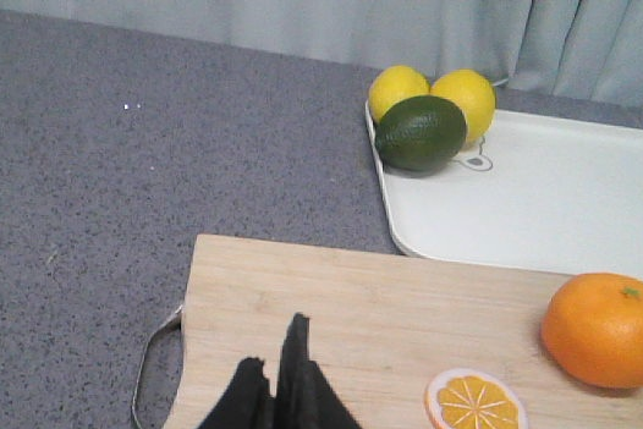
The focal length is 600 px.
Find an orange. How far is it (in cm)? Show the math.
Pixel: (608, 323)
Edges: (607, 273), (607, 386)
Span in the image = 386 - 273 = 113 px
Actual span ≈ 6.8 cm
Distance from the camera = focal length · actual span / span in the image = 600 · 6.8 / 113 = 36.1 cm
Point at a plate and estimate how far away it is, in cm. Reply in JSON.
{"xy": [550, 194], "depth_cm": 55.1}
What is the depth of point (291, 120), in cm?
58.7
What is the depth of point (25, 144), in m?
0.487
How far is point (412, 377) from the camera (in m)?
0.351
